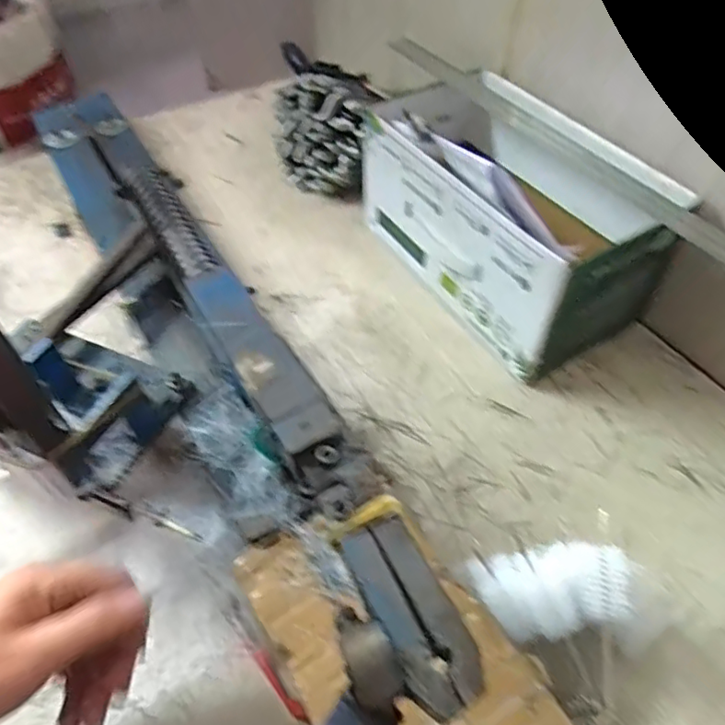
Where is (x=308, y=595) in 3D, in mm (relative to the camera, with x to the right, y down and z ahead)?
(-33, 144, 357)

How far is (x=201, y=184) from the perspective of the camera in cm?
70.1

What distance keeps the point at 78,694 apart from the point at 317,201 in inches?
21.31

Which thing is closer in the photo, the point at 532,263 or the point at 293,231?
the point at 532,263

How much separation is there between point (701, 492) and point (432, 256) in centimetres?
30.2

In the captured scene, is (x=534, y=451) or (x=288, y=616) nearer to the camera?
(x=288, y=616)

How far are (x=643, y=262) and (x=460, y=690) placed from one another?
1.200 ft

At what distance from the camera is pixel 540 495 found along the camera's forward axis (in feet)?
1.477

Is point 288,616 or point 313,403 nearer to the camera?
point 313,403

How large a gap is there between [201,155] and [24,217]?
0.732ft

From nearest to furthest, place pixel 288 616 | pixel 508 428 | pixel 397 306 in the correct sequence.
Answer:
pixel 288 616, pixel 508 428, pixel 397 306

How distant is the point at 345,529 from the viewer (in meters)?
0.270

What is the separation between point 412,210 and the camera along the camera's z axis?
0.554 meters

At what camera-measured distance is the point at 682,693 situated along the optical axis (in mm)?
363

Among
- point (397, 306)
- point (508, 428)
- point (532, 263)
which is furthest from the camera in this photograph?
point (397, 306)

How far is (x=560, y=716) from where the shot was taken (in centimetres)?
31.7

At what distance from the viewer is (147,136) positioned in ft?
2.496

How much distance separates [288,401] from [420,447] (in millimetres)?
189

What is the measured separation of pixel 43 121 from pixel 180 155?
16.8 centimetres

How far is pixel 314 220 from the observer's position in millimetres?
670

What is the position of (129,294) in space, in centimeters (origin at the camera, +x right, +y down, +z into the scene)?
(-20.9, -6.1, 52.0)

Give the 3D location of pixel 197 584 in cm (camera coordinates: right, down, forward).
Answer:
(-11.6, 15.6, 40.7)

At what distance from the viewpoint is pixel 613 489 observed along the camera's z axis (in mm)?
452
